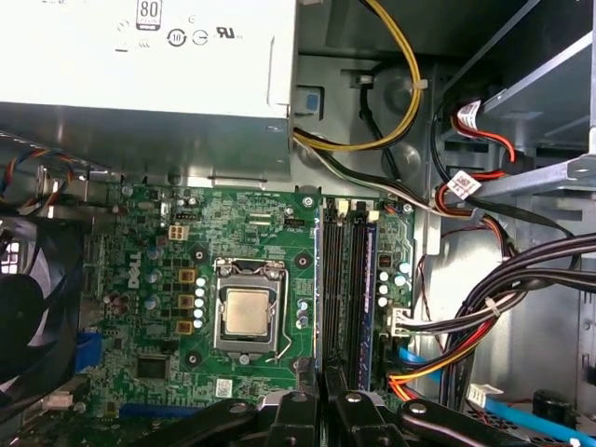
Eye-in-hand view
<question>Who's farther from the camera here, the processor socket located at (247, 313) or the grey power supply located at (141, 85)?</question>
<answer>the processor socket</answer>
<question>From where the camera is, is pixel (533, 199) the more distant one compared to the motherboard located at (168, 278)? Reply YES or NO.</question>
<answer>NO</answer>
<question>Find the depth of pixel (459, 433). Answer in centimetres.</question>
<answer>around 10 centimeters</answer>
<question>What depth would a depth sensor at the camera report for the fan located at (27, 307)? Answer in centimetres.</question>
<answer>around 17 centimeters</answer>
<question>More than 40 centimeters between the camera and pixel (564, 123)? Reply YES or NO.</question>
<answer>NO</answer>
